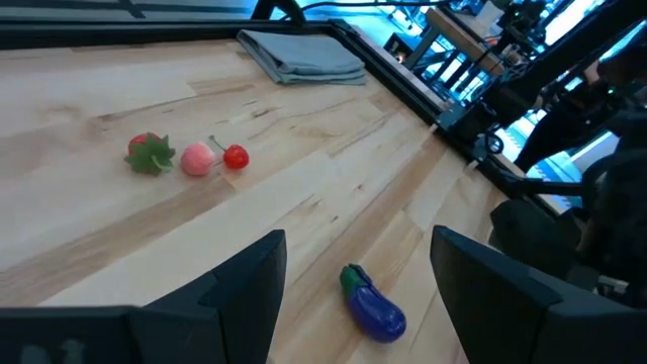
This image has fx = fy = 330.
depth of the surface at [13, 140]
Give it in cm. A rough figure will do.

25 cm

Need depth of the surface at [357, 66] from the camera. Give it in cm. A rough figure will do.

64 cm

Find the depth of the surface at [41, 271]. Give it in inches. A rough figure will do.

8 in

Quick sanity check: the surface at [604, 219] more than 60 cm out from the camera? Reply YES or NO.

NO

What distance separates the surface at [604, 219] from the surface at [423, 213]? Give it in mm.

224 mm

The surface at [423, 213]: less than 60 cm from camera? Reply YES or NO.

YES

